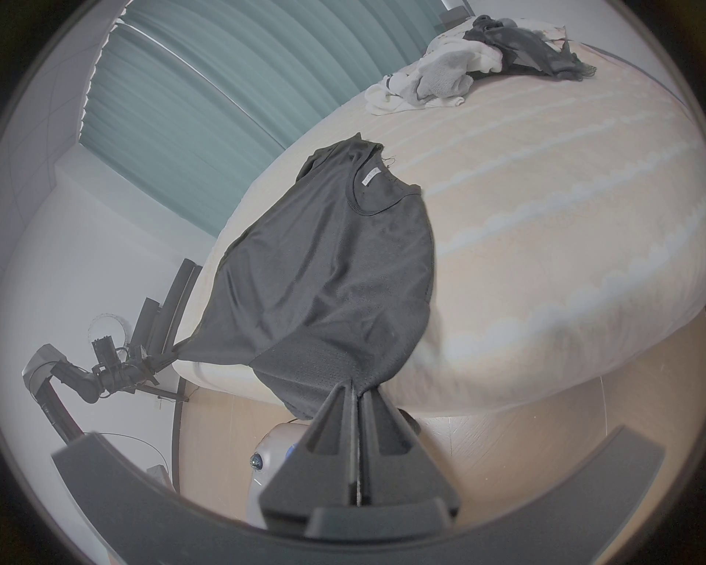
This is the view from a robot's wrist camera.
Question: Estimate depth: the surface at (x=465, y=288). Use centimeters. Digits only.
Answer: 12.3

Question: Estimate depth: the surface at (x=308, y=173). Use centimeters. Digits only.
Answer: 37.5

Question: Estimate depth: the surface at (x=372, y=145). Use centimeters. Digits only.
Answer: 28.7

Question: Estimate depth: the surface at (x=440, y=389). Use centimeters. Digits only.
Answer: 11.3

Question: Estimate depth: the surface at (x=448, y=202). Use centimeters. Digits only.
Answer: 16.2

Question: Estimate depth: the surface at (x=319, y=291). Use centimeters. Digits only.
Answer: 19.7

